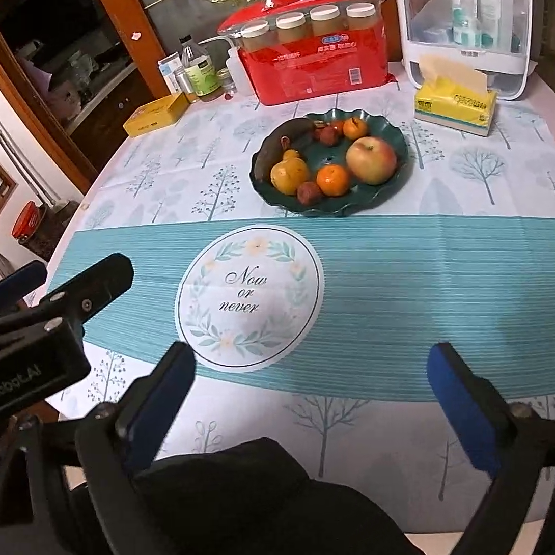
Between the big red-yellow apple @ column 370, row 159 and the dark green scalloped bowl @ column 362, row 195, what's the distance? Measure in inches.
Straight line: 2.1 in.
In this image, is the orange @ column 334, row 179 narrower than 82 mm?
yes
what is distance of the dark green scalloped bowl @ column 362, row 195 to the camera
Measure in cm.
It's 41.1 cm away.
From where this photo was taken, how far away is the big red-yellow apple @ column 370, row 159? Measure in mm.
The depth is 379 mm.
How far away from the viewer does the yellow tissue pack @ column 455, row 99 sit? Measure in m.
Approximately 0.424 m.
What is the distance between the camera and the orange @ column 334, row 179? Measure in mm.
404 mm from the camera.
